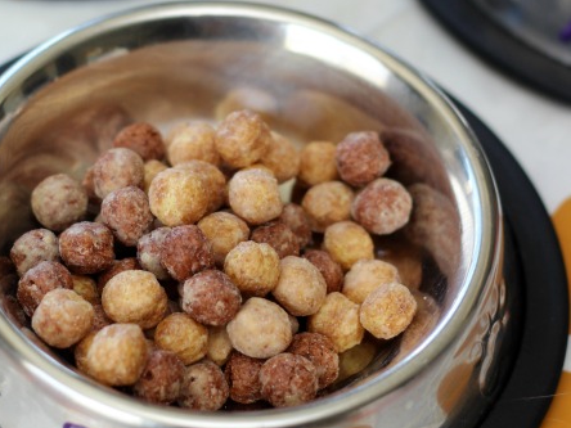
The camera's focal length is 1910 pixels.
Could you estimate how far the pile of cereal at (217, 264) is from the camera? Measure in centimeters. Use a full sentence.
From where the picture was taken, the pile of cereal at (217, 264) is about 38.9 cm away.
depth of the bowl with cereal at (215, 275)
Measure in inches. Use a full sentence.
The depth of the bowl with cereal at (215, 275) is 14.7 in.
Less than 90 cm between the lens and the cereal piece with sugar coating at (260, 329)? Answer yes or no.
yes
